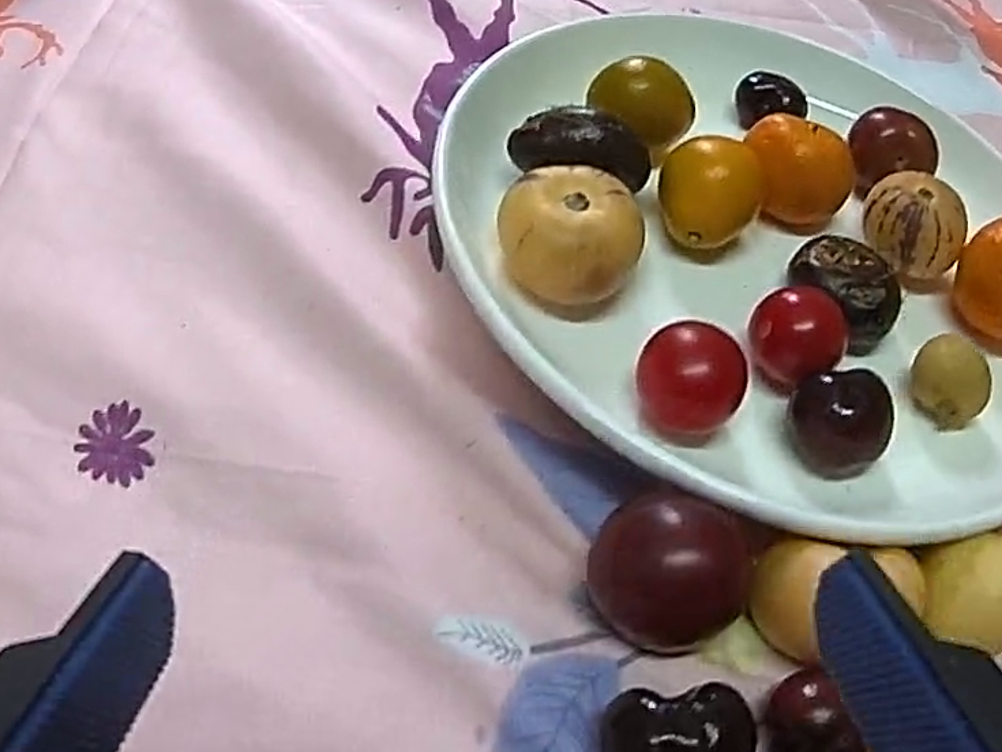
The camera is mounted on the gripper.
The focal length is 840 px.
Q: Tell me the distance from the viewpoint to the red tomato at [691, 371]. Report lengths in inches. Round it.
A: 9
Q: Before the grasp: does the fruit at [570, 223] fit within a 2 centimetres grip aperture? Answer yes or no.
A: No.
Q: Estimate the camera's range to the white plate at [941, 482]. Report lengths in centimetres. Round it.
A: 23
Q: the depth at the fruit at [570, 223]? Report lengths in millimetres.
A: 248
